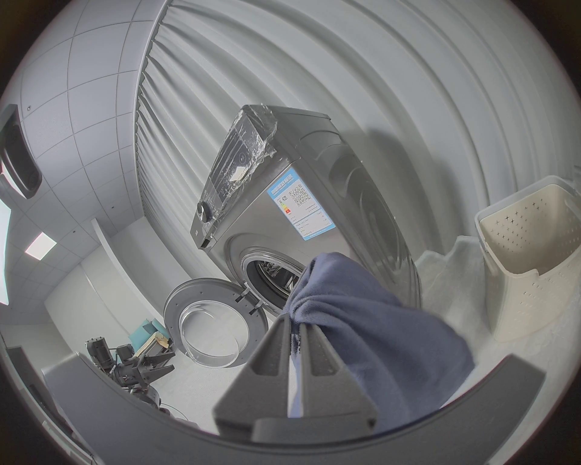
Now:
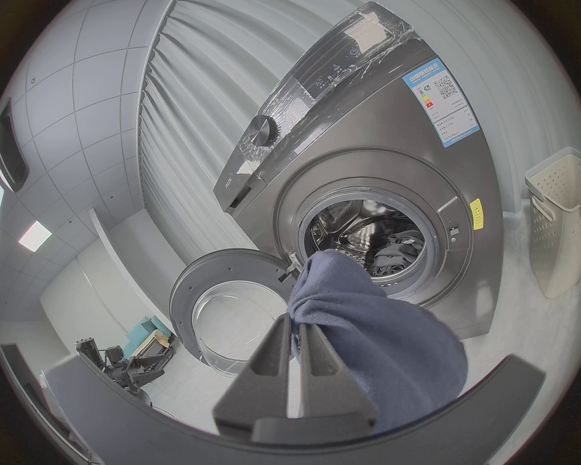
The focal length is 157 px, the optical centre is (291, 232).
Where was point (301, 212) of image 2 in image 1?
[240, 260]
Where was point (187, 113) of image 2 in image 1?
[175, 140]
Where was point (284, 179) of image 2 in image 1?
[224, 240]
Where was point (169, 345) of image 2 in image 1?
[168, 346]
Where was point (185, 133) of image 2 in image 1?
[175, 158]
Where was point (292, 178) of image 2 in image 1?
[229, 241]
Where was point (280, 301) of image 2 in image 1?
[239, 317]
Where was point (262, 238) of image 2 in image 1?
[225, 269]
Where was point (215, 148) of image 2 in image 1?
[199, 174]
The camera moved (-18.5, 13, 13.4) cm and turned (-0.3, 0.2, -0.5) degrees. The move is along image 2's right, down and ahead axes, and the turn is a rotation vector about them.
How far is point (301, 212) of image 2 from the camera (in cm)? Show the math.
Same point in image 1: (240, 260)
Lens distortion: small
With the camera's turn undone = (240, 260) rotated by (0.3, -0.2, 0.5) degrees = (239, 259)
Disparity in x = 239 - 301 = -62 px
Pixels from centre = 239 - 291 = -52 px
Depth = (focal length · move right - pixels from centre · move ahead) / disparity = (157 · (-18.5) - (-52) · 13.4) / (-62) = (-2904.5 - (-696.8)) / (-62) = -2207.7 / (-62) = 35.6 cm
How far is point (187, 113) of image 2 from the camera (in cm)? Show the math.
Same point in image 1: (175, 140)
Lens distortion: too large to triangulate
Depth ≈ 93.7 cm
